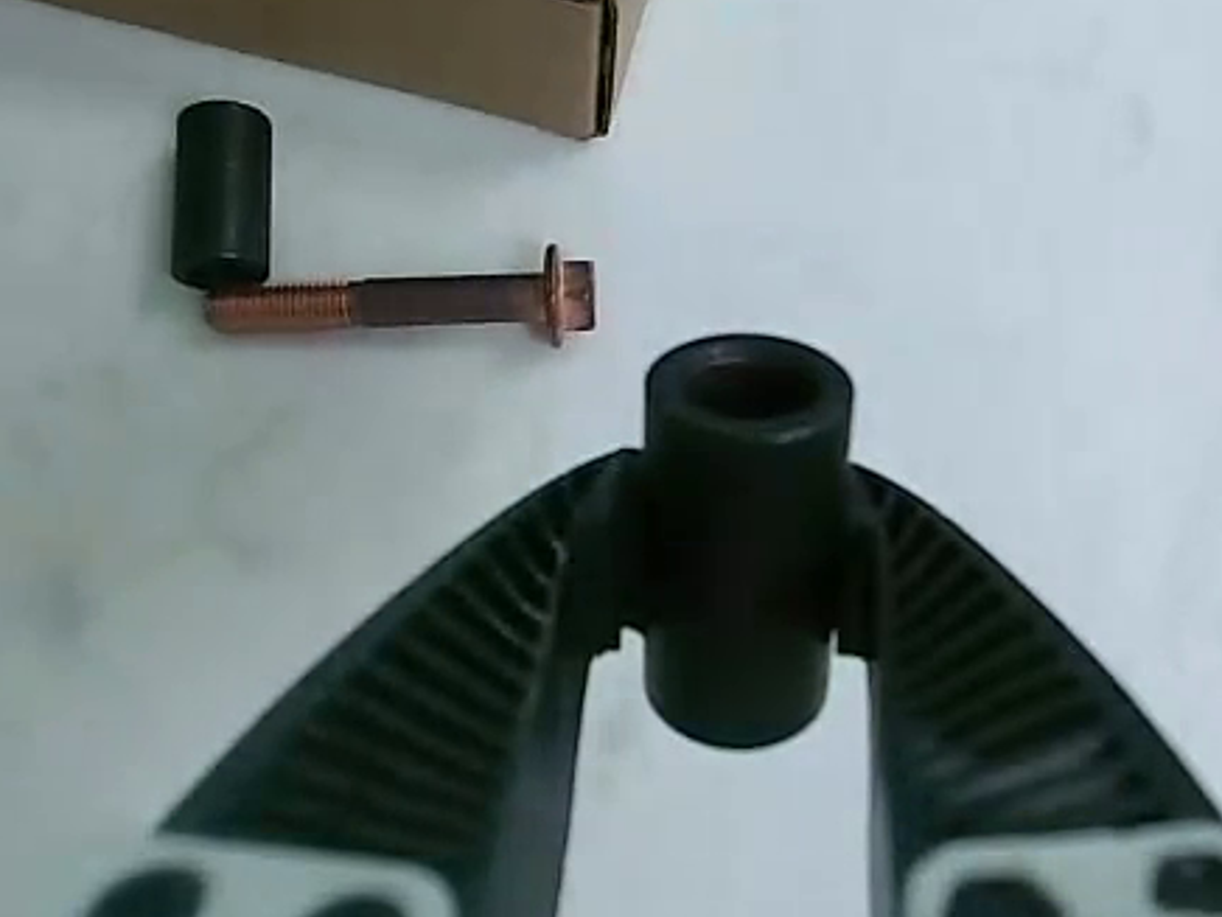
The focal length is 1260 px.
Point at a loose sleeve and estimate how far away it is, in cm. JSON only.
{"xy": [225, 194], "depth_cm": 24.0}
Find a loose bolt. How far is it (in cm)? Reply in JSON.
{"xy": [404, 304], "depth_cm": 24.3}
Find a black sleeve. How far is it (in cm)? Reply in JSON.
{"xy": [746, 489], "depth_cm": 12.3}
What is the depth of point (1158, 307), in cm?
27.8
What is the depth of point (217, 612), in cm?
22.7
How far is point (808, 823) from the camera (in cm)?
22.8
